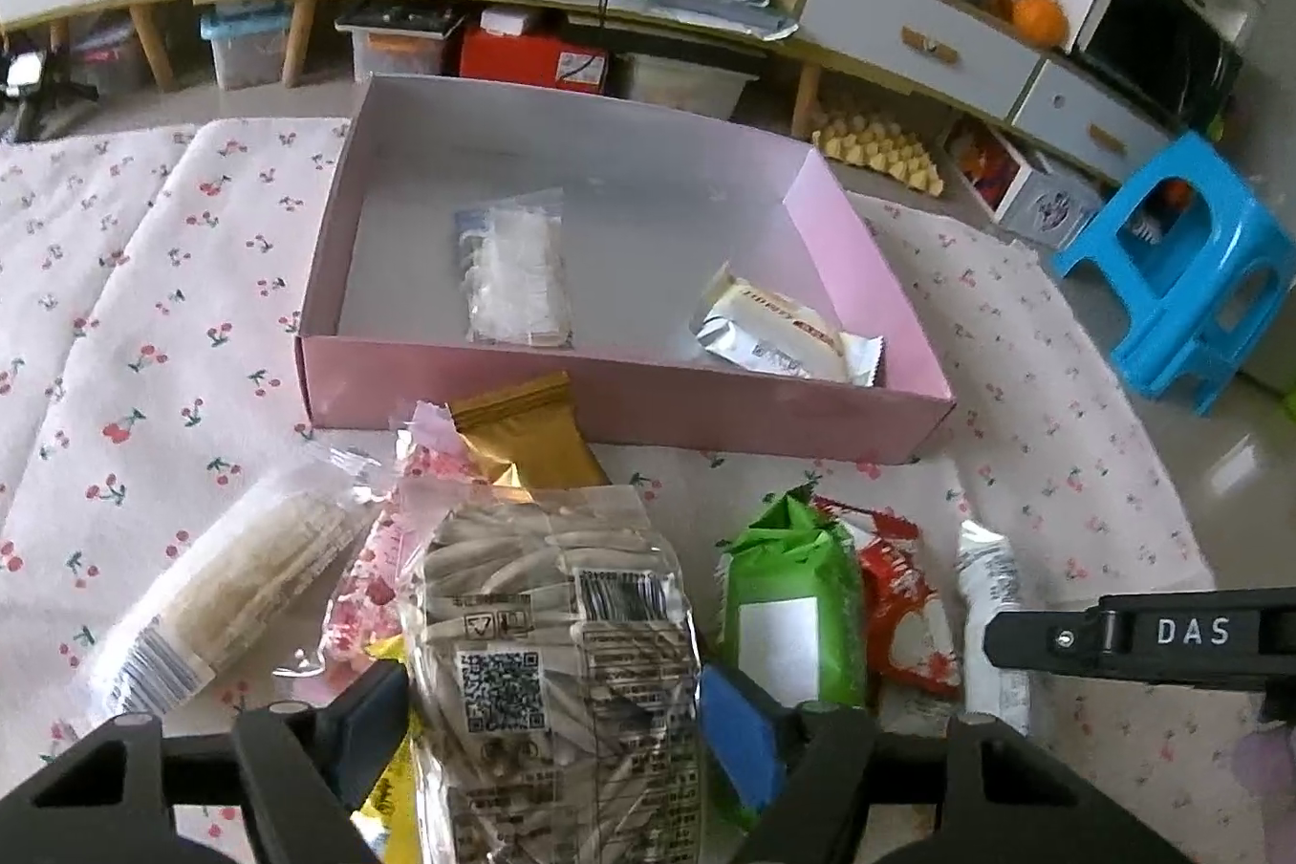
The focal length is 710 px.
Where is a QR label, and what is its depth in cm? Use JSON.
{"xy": [499, 681], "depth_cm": 13.9}
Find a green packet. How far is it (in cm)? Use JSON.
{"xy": [790, 630], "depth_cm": 18.3}
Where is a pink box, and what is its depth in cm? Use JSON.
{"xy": [668, 194], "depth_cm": 36.3}
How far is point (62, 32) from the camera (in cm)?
76.3
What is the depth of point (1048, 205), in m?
1.078
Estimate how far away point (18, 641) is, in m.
0.181
